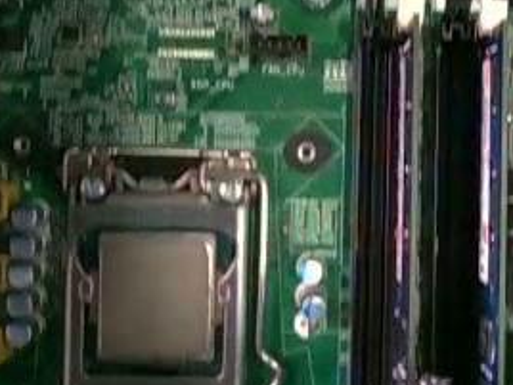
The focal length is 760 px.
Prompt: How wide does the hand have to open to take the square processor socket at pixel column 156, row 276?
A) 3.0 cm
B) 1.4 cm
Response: A

